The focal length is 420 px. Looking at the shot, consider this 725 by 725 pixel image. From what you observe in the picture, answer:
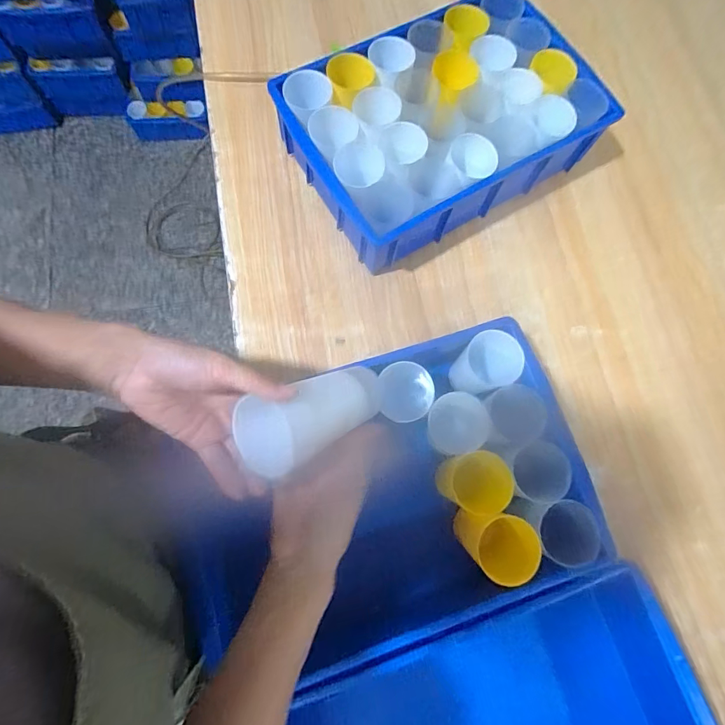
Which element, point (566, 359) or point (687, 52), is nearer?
point (566, 359)

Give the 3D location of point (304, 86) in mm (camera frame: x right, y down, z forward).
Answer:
(-73, -347, 516)

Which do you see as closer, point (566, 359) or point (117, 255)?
point (566, 359)

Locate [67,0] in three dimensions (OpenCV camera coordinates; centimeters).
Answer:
(-76.7, -94.0, 105.5)

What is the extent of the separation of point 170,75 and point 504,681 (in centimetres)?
167.5

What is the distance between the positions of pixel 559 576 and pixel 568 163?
1.817 ft

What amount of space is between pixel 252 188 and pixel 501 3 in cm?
43.2

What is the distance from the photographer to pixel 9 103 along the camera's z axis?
1263 millimetres

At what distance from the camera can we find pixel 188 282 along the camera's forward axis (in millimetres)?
1334

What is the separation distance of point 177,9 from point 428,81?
3.419ft

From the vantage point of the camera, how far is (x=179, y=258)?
53.15 inches

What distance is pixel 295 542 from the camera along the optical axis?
33.4 centimetres

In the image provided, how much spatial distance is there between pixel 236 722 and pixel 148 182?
153.4 cm

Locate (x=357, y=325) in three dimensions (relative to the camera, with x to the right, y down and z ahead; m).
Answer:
(-0.007, -0.052, 0.574)

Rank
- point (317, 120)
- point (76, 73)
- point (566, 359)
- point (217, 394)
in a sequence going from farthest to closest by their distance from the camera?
point (76, 73) > point (566, 359) > point (317, 120) > point (217, 394)

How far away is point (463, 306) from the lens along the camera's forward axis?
58.6cm

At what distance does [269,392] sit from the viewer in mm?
298

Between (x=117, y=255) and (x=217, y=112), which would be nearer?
(x=217, y=112)

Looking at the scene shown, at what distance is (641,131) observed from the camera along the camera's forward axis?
651mm

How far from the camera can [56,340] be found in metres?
0.294

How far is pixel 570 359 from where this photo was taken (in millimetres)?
583

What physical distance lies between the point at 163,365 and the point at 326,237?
1.223 ft

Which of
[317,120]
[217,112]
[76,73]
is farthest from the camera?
[76,73]
